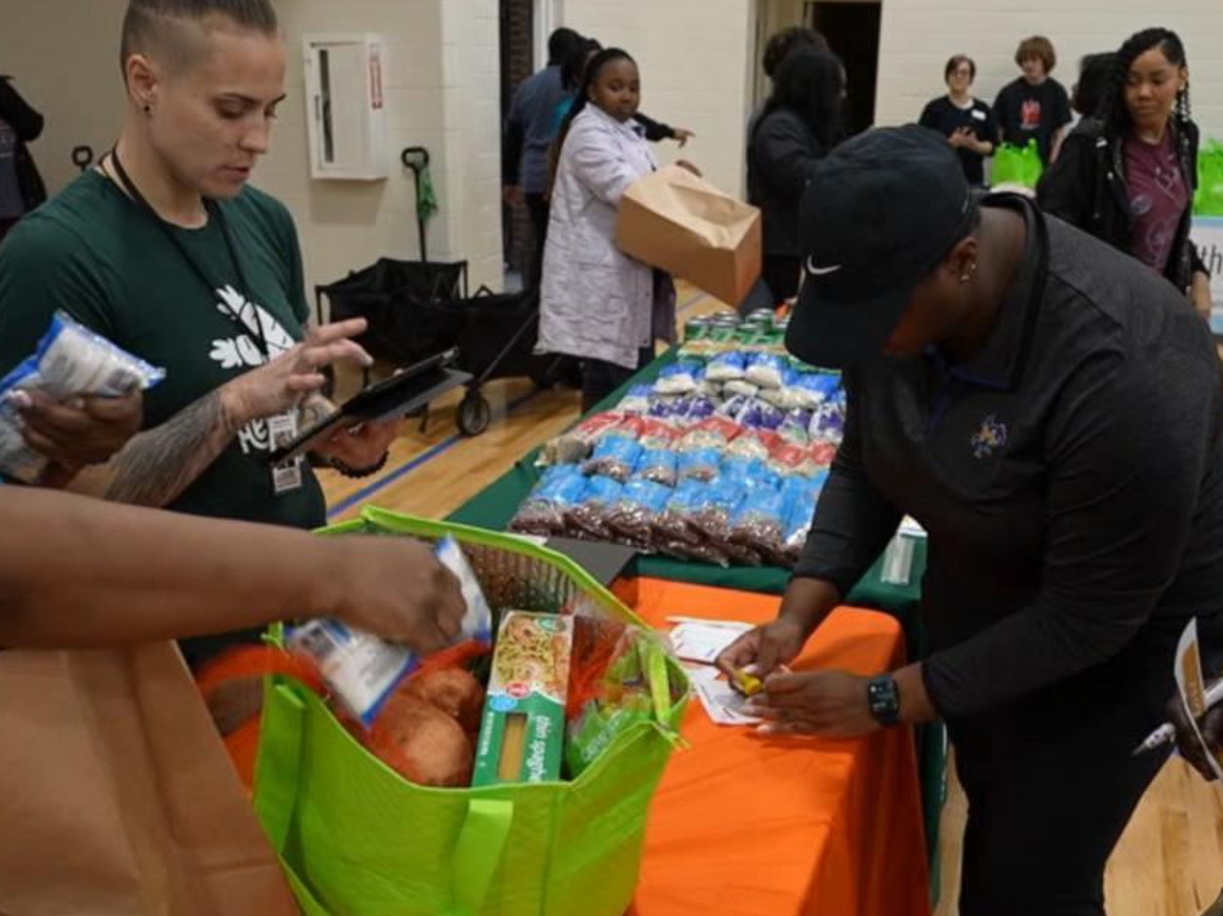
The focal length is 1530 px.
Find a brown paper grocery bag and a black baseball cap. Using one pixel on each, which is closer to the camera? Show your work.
Brown paper grocery bag: at (87, 842), depth: about 108.6 cm
Black baseball cap: at (875, 240), depth: about 149.1 cm
Compare the depths: 108.6 < 149.1
Closer: brown paper grocery bag
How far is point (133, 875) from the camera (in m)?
1.10
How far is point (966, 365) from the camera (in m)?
1.64
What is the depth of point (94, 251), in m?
1.79
